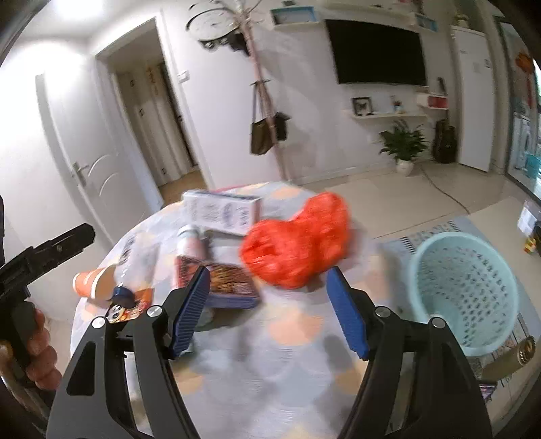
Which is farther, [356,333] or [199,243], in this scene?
[199,243]

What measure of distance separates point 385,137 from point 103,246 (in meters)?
2.609

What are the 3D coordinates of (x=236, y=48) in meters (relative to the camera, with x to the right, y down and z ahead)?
(-0.244, -1.218, 1.093)

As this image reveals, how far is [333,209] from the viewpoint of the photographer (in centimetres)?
24.8

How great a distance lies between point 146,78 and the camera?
2.178m

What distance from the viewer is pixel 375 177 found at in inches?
69.66

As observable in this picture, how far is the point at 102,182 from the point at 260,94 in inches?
55.90

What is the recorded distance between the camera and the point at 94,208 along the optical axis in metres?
1.149

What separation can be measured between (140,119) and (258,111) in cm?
229.7

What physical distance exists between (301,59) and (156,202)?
219.2cm

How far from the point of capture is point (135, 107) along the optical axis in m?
2.349

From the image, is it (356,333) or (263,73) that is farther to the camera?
(263,73)

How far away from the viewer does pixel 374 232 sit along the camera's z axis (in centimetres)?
125.0

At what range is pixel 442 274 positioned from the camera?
0.343m

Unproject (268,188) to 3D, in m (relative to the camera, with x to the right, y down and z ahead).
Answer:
(-0.004, -0.066, 0.434)

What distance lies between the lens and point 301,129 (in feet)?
5.489

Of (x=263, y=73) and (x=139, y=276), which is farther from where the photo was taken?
(x=263, y=73)
